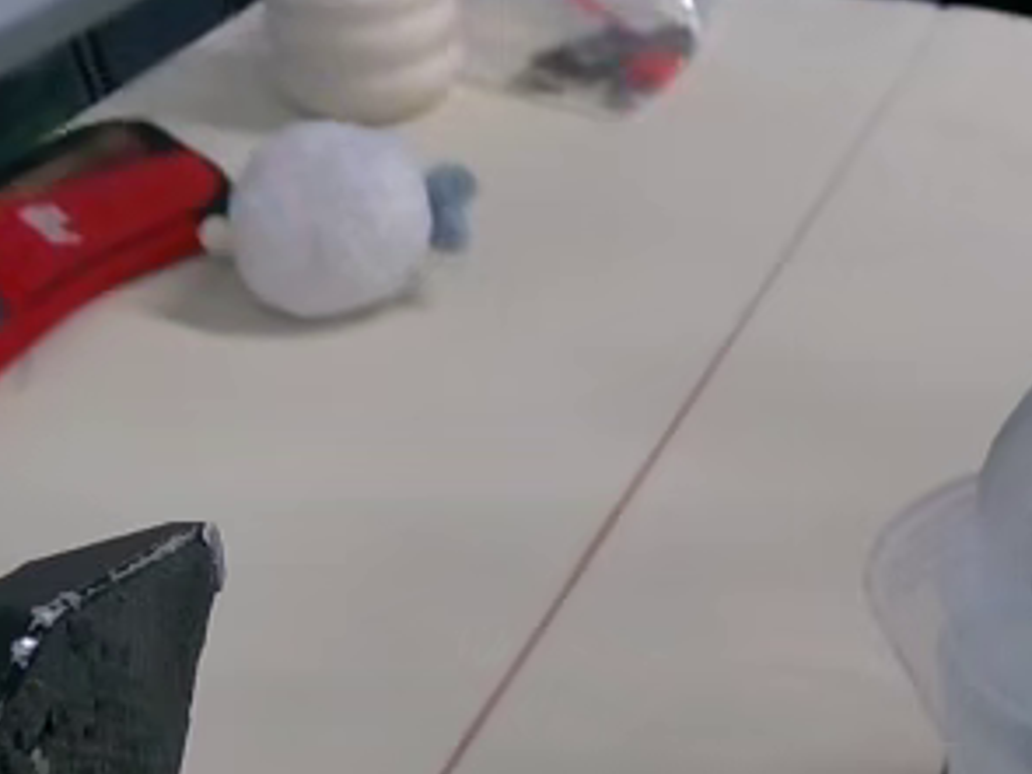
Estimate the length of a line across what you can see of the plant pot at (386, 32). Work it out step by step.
Real span ≈ 9.3 cm
Opposite edges: (271, 40), (459, 28)
Span in the image = sqrt((459 - 271)^2 + (40 - 28)^2) = 188 px
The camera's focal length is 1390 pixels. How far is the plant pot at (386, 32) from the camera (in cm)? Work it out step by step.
Distance = focal length * real span / span in the image = 1390 * 9.3 / 188 = 68.8 cm
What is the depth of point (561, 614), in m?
0.428
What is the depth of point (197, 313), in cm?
56.7
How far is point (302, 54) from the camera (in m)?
0.671
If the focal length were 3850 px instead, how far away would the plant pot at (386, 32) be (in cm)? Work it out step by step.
Distance = focal length * real span / span in the image = 3850 * 9.3 / 188 = 190.5 cm
